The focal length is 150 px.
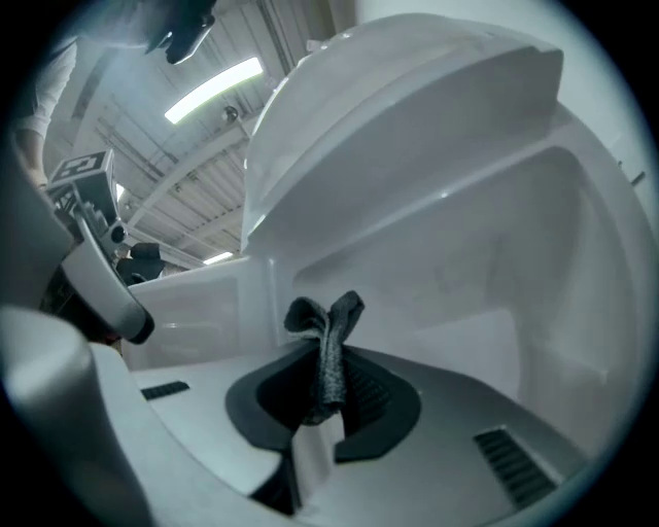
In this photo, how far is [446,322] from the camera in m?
0.178

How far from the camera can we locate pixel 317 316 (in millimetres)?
109

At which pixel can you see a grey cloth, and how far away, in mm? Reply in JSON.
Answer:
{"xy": [326, 345], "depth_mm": 94}

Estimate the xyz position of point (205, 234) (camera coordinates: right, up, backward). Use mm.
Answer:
(-2782, 666, -2932)

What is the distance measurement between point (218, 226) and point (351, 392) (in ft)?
12.574

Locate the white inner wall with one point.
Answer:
(485,268)

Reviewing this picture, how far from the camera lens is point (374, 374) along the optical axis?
0.207 ft

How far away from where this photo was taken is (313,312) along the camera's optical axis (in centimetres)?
11.1

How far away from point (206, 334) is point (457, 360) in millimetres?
333

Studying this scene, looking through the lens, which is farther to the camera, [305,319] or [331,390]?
[305,319]

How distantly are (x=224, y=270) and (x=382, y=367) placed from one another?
165 millimetres

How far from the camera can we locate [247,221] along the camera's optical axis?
0.165 metres

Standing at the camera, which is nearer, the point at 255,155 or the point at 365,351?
the point at 365,351

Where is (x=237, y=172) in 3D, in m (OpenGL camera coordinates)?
(-1.576, 1.573, -2.222)

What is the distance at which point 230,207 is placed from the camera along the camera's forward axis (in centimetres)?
289.1

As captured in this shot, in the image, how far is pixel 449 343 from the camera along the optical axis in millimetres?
169

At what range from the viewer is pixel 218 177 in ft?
7.120

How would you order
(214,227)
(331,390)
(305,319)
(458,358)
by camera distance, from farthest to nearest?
(214,227) > (458,358) > (305,319) > (331,390)

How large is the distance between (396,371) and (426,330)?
0.178 m
